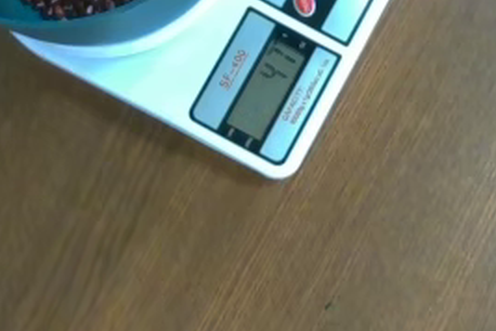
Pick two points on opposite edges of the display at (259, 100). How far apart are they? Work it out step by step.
Actual size ≈ 5.1 cm
Opposite edges: (243, 131), (290, 46)
Size in the image = sqrt((290 - 243)^2 + (131 - 46)^2) = 97 px
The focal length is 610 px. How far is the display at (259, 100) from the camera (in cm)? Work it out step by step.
Distance from the camera = focal length * actual size / size in the image = 610 * 5.1 / 97 = 32.1 cm
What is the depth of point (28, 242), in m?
0.33
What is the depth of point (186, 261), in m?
0.32
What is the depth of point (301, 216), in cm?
32.2
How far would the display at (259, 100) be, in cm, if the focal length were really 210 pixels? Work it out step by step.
Distance from the camera = focal length * actual size / size in the image = 210 * 5.1 / 97 = 11.0 cm
